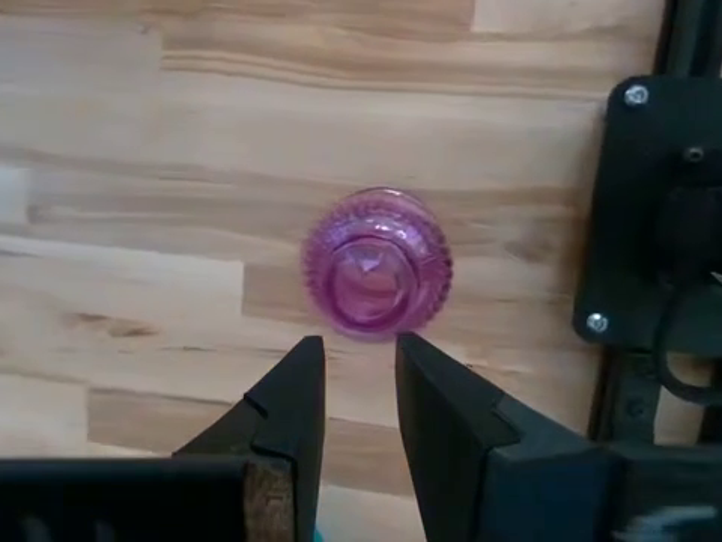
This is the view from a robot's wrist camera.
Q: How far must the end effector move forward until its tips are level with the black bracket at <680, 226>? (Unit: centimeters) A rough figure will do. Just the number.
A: 10
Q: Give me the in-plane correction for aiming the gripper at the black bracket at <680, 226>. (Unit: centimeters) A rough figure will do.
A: right: 14, then up: 0
